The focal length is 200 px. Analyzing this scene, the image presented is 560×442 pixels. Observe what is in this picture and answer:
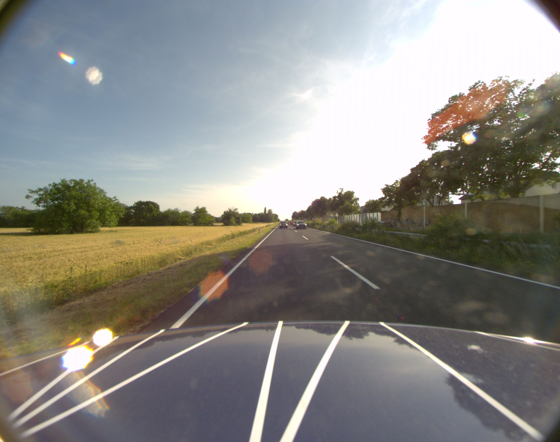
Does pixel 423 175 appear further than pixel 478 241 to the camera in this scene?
Yes

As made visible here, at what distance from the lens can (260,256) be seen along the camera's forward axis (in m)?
9.55

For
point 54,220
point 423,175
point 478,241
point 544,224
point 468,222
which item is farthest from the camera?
point 54,220

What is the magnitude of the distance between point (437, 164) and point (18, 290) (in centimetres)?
3554

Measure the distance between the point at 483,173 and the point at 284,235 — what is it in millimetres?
23146

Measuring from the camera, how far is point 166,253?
12391 mm

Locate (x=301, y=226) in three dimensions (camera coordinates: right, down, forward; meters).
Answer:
(3.99, 0.75, 38.57)

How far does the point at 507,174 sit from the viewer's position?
68.9 feet

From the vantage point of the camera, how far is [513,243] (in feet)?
20.1

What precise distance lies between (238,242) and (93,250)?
1038 centimetres

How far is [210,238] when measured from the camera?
22177 millimetres

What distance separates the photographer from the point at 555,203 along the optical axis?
13.9m

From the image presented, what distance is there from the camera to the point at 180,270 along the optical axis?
7.80m

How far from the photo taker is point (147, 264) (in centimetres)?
1012

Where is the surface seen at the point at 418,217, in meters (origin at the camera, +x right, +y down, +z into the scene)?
(19.67, -0.83, 28.21)

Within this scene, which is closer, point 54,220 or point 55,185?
point 55,185

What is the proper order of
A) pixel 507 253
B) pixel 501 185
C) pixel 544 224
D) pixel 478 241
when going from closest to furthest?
pixel 507 253 < pixel 478 241 < pixel 544 224 < pixel 501 185

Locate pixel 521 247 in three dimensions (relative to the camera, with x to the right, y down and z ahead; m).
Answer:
(7.13, 0.73, 5.84)

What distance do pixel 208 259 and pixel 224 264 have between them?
2526 millimetres

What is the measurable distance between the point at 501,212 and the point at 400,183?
1787cm

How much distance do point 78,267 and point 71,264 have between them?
1416 mm

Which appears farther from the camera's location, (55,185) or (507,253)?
(55,185)

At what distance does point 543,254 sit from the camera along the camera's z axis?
5293mm
